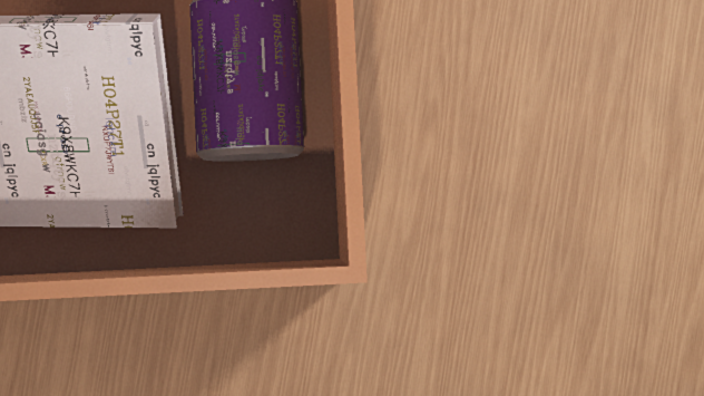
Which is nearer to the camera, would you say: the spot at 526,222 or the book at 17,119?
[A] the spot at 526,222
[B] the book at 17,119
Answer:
B
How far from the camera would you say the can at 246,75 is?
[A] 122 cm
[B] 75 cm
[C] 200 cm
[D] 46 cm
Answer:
B
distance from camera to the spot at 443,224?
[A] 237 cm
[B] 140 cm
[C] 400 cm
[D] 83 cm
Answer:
D
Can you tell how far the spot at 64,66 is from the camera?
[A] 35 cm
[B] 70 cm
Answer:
B
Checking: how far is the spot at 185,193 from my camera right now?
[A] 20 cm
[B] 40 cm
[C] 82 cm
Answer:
C
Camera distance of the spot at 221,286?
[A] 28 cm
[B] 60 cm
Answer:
B
